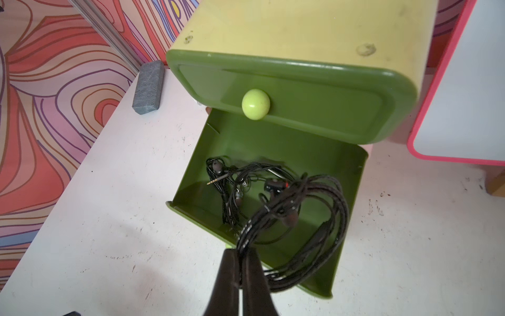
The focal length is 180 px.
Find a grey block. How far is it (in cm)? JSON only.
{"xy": [150, 82], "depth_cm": 50.3}
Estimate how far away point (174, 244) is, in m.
0.328
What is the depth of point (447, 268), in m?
0.216
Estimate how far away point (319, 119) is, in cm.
14.6
